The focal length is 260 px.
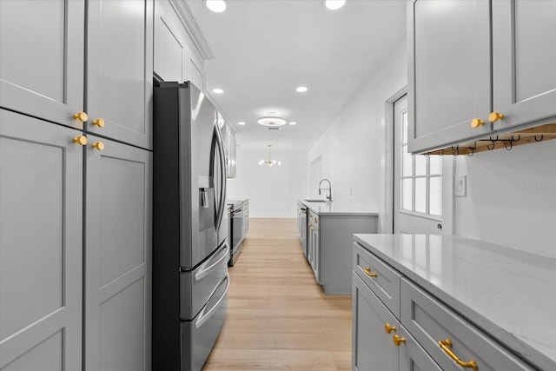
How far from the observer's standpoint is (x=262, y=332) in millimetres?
2197

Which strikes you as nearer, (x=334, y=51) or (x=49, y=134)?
(x=49, y=134)

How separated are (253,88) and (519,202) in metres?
3.17

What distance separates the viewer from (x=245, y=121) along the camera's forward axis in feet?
18.1

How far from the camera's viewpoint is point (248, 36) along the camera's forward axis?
2361mm

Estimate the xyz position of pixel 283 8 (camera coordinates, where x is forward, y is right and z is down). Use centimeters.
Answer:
(198, 4, -133)

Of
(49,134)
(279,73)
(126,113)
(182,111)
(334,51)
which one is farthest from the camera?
(279,73)

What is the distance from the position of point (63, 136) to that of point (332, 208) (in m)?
3.16

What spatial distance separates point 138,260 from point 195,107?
89 cm

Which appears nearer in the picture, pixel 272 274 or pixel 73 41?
pixel 73 41

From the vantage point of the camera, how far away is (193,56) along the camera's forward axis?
7.68 feet

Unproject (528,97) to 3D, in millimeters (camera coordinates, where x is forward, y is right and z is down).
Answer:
(836, 791, -277)

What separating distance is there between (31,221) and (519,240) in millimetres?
1876

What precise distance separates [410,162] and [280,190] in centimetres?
790

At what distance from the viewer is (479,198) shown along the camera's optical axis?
4.74 ft

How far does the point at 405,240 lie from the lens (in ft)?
4.74

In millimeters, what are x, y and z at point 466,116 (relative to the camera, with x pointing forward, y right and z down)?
(1096, 781, -284)

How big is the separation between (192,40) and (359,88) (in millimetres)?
2256

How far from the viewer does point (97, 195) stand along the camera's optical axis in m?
1.05

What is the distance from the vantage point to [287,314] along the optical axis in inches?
99.0

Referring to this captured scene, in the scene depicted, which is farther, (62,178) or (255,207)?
(255,207)

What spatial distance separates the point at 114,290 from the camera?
45.5 inches

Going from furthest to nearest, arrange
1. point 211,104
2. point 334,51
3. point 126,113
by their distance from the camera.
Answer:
point 334,51, point 211,104, point 126,113
